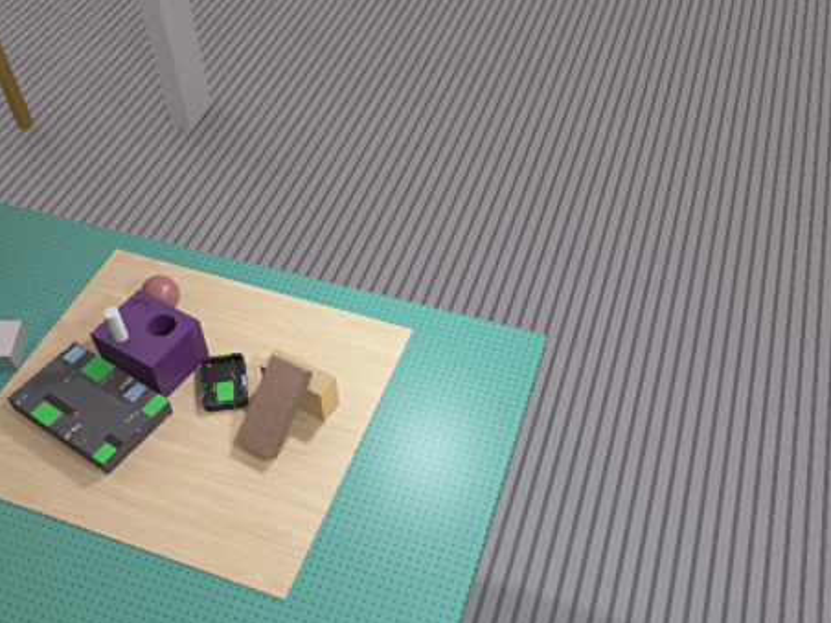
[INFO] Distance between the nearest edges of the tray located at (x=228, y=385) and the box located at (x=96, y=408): 1.6 inches
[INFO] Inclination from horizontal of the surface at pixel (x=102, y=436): 0 deg
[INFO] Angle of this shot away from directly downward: 42 deg
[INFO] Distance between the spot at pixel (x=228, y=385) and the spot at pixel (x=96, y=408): 6.9 inches
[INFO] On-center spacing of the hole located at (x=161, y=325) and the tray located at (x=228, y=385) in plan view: 3.6 inches
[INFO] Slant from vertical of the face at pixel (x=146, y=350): 89 deg
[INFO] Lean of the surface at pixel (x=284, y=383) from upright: 52 deg
